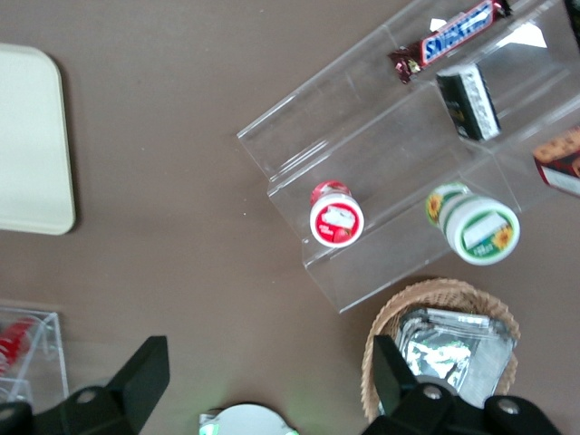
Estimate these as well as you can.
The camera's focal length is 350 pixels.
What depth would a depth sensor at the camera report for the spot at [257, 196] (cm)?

approximately 52.6 cm

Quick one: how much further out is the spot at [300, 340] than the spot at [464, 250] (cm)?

approximately 31.1 cm

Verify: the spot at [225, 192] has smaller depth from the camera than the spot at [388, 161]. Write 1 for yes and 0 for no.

0

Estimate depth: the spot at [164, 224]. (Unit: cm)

approximately 54.4 cm

